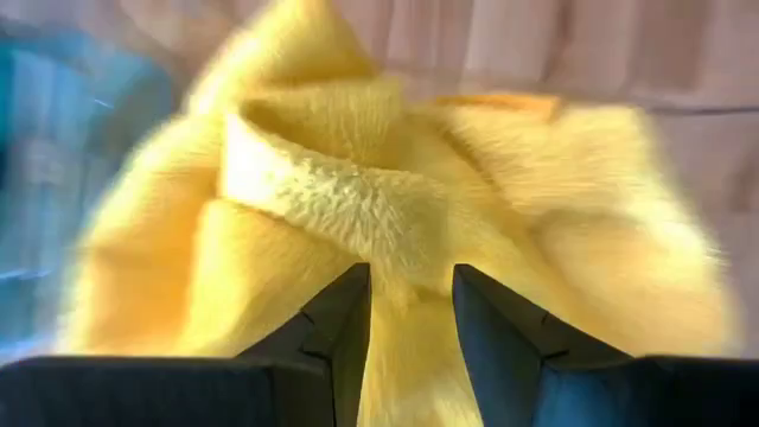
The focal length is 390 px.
Q1. To get the tool pointing straight at the yellow towel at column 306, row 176, which way do I go and by how much? (Unit: cm)
A1. 3.1 cm left / 3.0 cm up

